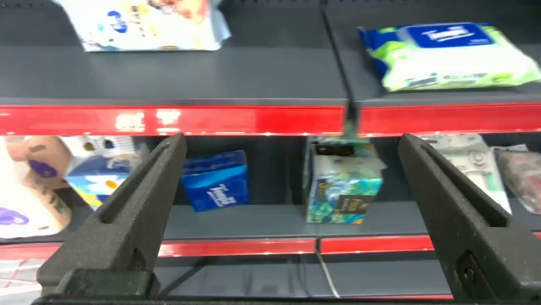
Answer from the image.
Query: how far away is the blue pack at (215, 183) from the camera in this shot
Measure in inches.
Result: 25.8
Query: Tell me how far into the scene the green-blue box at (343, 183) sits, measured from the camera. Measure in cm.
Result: 56.0
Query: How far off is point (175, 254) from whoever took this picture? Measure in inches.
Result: 27.3
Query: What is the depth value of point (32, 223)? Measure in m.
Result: 0.667
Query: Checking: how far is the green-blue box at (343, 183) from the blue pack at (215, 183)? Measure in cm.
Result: 29.1
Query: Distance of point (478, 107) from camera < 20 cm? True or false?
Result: False
